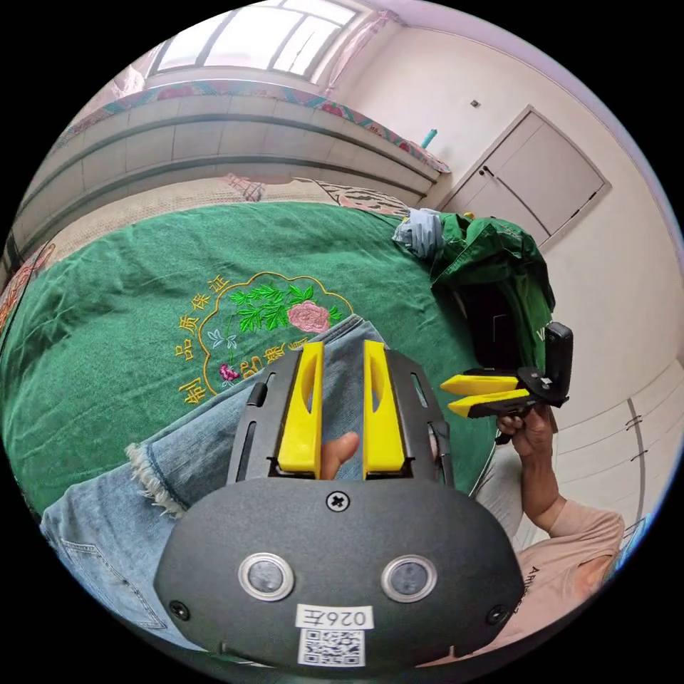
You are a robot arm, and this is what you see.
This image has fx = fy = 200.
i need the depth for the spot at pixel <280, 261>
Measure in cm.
45.2 centimeters
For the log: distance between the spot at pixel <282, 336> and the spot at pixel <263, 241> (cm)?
27.7 centimeters
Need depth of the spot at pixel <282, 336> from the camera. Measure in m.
0.373 meters
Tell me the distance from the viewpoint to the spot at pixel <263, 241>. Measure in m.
0.447 meters
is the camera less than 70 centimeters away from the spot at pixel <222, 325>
Yes
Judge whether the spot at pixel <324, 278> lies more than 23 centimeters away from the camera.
Yes
